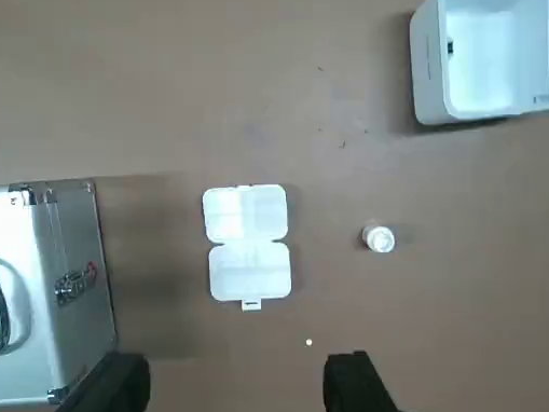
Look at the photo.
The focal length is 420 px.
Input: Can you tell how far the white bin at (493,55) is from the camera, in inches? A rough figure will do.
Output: 21 in
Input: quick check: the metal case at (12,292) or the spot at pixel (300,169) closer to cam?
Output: The metal case at (12,292)
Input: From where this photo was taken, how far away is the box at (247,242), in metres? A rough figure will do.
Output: 0.57 m
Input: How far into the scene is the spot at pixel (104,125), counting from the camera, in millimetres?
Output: 566 mm
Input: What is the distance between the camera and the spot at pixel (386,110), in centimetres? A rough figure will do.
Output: 56 cm
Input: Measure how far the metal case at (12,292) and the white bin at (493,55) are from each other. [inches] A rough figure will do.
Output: 25 in
